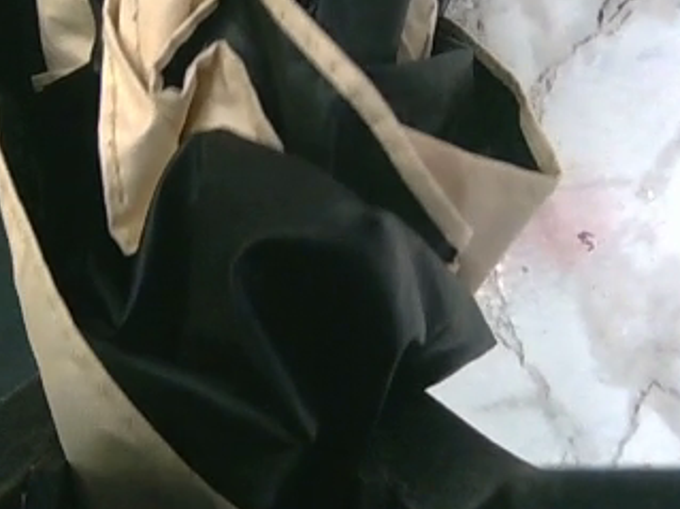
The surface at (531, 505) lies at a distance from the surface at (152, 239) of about 0.06 m.
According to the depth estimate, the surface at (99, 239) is 0.09 m from the camera.
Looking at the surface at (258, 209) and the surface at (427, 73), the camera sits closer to the surface at (258, 209).
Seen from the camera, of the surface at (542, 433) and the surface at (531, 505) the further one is the surface at (542, 433).
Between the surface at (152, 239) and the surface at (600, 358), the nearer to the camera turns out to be the surface at (152, 239).
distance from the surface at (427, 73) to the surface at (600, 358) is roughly 0.19 m
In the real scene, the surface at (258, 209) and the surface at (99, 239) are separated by 0.02 m, point to point.
